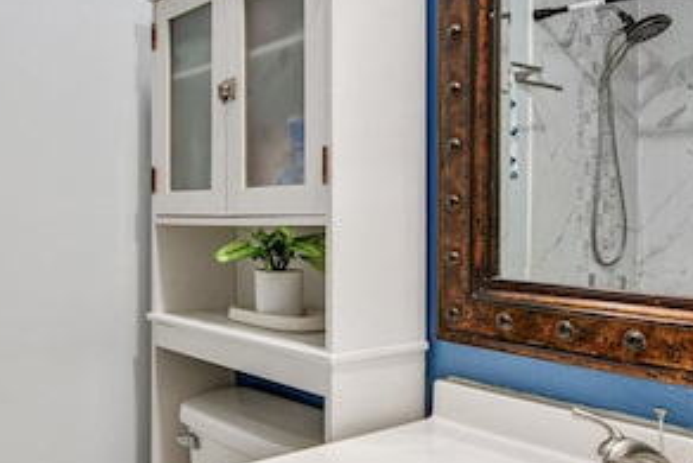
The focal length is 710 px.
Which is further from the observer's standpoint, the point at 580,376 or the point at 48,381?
the point at 48,381

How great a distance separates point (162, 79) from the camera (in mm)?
1538

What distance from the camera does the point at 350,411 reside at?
3.95ft

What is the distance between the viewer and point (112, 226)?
1611 millimetres

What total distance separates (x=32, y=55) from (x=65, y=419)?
819 millimetres

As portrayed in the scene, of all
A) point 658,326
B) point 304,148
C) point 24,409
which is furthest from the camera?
point 24,409

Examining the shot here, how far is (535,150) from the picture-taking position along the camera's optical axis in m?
1.20

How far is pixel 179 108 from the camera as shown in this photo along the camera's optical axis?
1.53m

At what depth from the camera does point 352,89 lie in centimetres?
119

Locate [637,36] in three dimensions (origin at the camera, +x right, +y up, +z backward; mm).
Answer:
(399, 277, -1081)

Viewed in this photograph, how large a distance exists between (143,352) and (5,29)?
0.81 meters

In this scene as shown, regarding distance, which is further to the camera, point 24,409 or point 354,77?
point 24,409

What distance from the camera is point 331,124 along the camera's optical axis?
1.17m

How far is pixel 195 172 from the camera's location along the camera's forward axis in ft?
4.87

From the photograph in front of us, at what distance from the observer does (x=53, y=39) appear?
1502mm

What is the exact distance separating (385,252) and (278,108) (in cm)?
33

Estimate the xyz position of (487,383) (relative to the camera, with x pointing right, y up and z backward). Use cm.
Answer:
(22, -25, -125)

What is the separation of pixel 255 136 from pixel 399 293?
1.29 ft

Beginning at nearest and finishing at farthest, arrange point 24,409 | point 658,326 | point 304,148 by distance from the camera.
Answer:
1. point 658,326
2. point 304,148
3. point 24,409

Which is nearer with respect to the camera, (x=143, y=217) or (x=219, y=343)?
(x=219, y=343)

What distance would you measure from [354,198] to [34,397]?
2.85ft

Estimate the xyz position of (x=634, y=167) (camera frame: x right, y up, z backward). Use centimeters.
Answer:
(40, 9, -109)

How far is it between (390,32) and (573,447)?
0.71 meters
